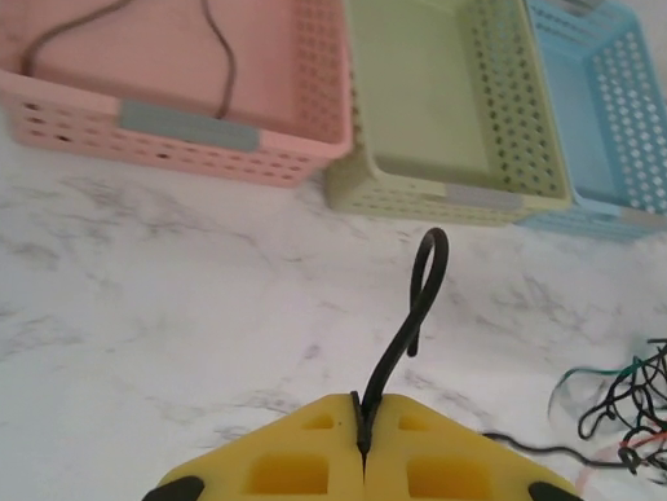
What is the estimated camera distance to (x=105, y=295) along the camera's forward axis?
0.325 meters

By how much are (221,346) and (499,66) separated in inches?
15.51

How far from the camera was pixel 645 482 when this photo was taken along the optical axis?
47.6cm

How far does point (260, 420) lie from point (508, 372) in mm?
234

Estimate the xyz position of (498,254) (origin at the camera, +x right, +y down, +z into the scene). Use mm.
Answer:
(163, 4, 489)

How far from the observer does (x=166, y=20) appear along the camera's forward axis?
407 mm

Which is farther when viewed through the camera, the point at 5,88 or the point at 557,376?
the point at 557,376

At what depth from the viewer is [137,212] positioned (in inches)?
13.83

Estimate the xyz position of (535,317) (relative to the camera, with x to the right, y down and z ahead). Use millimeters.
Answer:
(199, 66, 482)

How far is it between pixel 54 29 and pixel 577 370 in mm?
529

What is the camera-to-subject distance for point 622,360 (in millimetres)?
518

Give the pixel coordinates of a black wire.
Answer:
(403, 330)

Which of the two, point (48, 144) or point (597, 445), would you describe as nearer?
point (48, 144)

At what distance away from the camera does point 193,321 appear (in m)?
0.342

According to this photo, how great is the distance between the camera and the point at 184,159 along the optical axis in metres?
0.353

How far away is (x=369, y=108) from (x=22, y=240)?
29.9cm

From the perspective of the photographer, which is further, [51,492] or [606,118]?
[606,118]

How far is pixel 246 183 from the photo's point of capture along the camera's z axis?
0.394 metres
